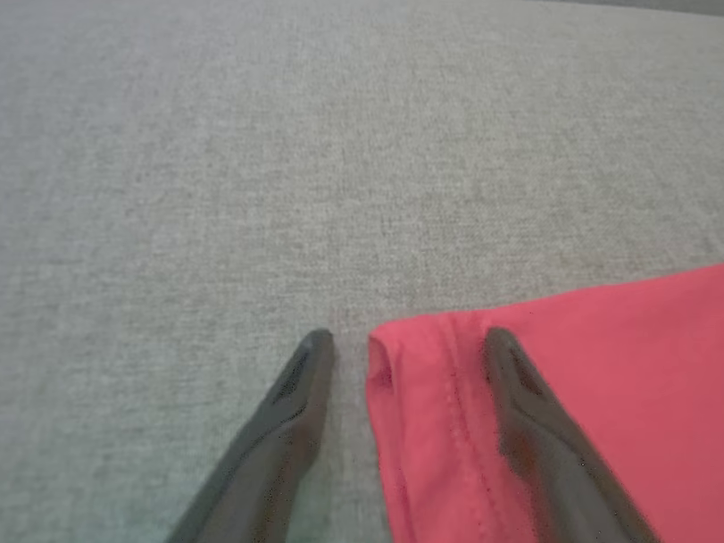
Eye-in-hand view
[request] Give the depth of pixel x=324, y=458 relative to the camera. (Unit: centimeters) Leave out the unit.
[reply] 8.9
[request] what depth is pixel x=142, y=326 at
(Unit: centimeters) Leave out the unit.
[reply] 10.6
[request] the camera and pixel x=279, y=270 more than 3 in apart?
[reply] Yep.
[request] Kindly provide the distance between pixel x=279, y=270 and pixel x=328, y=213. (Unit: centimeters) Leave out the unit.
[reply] 2.2
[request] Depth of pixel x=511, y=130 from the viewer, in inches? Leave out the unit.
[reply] 5.8
